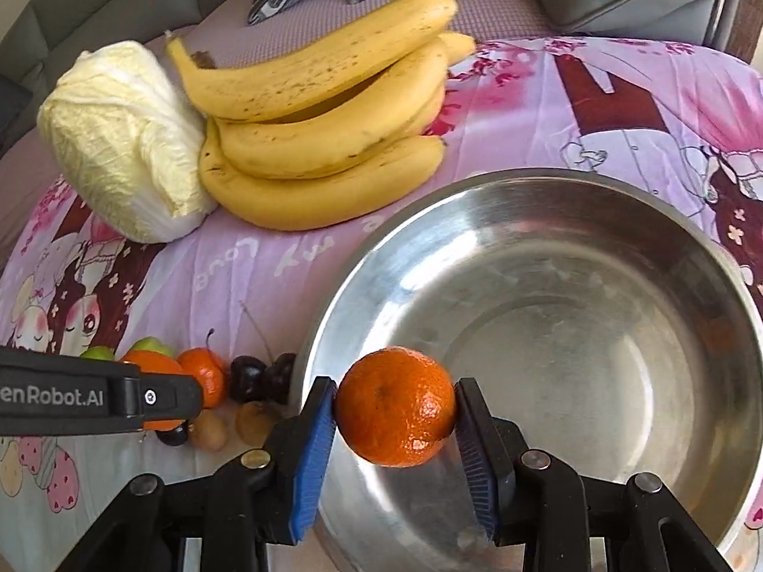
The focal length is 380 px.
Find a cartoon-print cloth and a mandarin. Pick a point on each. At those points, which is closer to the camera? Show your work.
Cartoon-print cloth: pixel (683, 122), depth ≈ 21.9 cm
Mandarin: pixel (395, 402), depth ≈ 10.3 cm
Comparison: 10.3 < 21.9
Closer to the camera: mandarin
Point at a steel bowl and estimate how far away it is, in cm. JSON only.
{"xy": [603, 326], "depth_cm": 17.9}
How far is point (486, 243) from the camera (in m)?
0.21
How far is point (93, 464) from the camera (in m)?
0.21
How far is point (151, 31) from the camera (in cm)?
77.4
